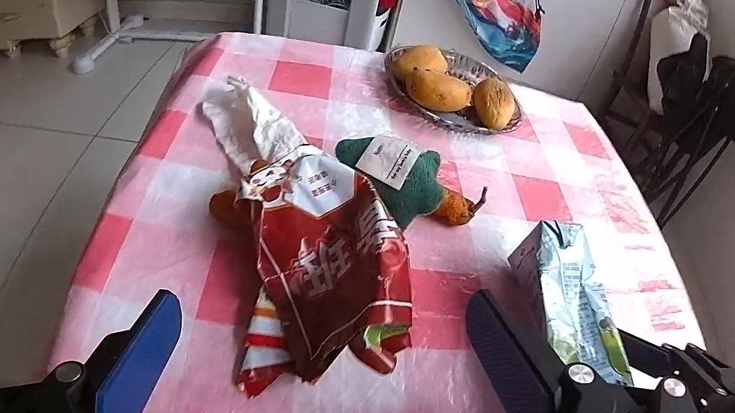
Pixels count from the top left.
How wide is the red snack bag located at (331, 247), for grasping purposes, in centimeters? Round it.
7 centimeters
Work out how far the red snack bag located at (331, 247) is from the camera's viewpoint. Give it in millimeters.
189 millimeters
